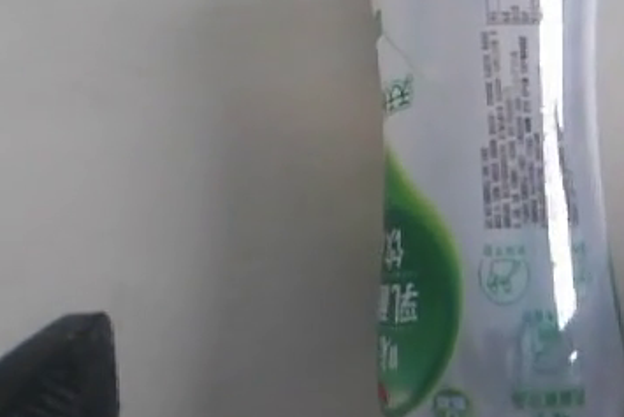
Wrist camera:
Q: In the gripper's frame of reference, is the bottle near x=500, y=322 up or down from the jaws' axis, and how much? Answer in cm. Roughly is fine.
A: down 3
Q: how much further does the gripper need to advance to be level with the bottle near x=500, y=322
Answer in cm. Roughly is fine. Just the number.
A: 7
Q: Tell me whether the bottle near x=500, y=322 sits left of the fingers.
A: No
